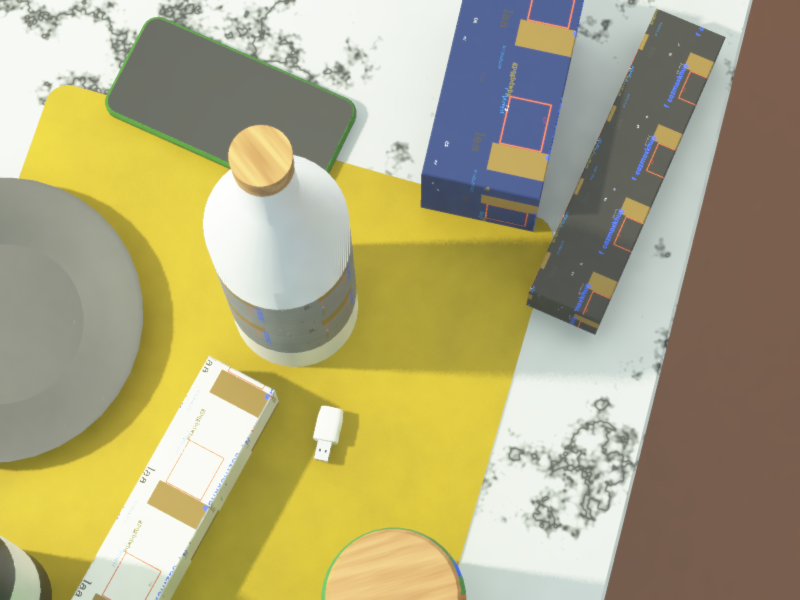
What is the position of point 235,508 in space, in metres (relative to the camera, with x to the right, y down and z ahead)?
(-0.098, 0.124, 1.211)

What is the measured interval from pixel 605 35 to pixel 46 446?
1.411 feet

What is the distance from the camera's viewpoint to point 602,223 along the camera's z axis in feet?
3.980

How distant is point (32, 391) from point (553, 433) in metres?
0.314

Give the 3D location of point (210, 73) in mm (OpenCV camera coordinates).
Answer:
(-118, -141, 1267)

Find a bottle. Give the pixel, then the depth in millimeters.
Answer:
[282, 250], 1022 millimeters

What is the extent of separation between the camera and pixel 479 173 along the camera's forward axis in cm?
118.5

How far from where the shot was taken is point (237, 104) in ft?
4.139

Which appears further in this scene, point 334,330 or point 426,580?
point 334,330

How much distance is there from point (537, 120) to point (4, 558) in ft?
1.299

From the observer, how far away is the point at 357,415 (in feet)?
4.014

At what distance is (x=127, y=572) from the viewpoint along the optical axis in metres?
1.162

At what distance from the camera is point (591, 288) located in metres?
1.204

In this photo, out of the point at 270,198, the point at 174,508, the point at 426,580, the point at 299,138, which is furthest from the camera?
the point at 299,138

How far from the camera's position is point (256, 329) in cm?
115.0

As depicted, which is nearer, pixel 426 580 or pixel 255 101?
pixel 426 580

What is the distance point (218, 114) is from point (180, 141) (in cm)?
2.9

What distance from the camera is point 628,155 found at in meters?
1.223

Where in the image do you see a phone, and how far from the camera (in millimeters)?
(222, 97), 1263 millimeters
